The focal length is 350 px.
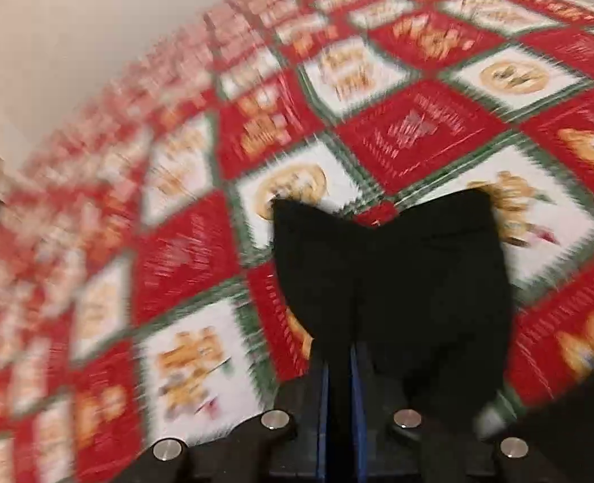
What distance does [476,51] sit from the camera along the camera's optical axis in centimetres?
26.3

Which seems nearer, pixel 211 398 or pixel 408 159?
pixel 211 398

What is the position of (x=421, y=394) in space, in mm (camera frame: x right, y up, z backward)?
(53, -66, -134)

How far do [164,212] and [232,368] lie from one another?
18.4 cm

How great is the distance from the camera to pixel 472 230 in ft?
0.54

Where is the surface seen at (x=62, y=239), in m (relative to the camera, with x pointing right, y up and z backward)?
(-0.358, 0.008, -0.443)

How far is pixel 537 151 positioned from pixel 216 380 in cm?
24.0

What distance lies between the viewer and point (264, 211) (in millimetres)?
250

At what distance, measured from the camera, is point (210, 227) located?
0.873 ft

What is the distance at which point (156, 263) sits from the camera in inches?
10.69

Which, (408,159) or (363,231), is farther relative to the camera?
(408,159)

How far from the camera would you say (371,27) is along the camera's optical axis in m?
0.38

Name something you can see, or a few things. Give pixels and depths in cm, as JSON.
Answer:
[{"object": "pants", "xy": [420, 278], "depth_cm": 16.2}]

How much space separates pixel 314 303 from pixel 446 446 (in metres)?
0.12

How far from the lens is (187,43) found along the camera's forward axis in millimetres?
861

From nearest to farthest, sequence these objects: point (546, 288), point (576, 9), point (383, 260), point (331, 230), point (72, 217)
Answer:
point (546, 288) → point (383, 260) → point (331, 230) → point (576, 9) → point (72, 217)

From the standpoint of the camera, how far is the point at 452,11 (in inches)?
13.24

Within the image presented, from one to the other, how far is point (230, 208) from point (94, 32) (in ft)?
6.95
